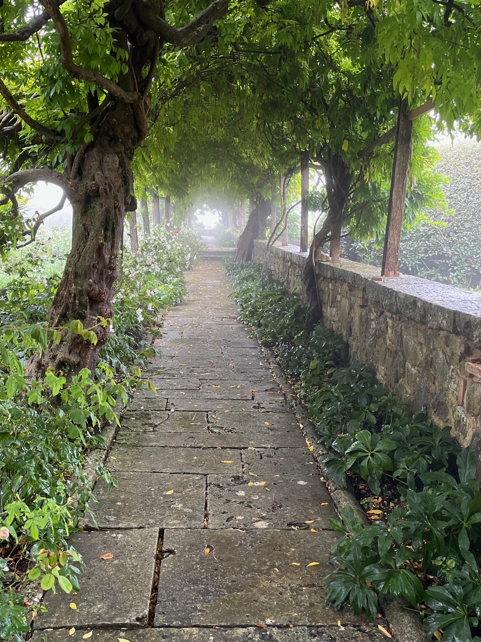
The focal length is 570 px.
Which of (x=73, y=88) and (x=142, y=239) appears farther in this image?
(x=142, y=239)

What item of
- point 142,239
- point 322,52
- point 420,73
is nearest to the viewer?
point 420,73

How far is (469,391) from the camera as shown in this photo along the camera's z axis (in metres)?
3.22

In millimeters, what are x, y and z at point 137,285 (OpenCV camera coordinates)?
(-1658, -572, 9022)

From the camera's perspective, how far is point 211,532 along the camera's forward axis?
9.96 ft

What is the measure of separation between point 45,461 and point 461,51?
3.03 metres

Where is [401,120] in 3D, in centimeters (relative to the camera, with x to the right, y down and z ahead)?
(138, -172, 493)

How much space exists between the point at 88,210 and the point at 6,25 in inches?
48.5

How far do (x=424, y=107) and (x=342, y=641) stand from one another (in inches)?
155

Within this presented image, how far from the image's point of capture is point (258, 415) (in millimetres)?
5005

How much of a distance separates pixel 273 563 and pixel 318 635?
20.4 inches

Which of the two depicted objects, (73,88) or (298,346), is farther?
(298,346)

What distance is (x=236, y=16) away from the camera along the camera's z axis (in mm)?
4862

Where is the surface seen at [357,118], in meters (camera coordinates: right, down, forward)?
(1.21, -2.09, 5.93)

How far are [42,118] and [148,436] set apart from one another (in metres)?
2.55

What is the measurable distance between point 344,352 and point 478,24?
10.9 feet

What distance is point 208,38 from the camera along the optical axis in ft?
16.6

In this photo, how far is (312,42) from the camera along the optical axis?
533 cm

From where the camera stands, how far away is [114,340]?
5787 mm

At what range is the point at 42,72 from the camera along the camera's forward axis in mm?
3786

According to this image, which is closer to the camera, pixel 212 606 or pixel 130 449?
pixel 212 606

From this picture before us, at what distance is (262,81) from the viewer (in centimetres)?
599

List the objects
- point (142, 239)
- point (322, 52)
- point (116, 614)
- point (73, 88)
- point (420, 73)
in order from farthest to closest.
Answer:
point (142, 239), point (322, 52), point (73, 88), point (420, 73), point (116, 614)
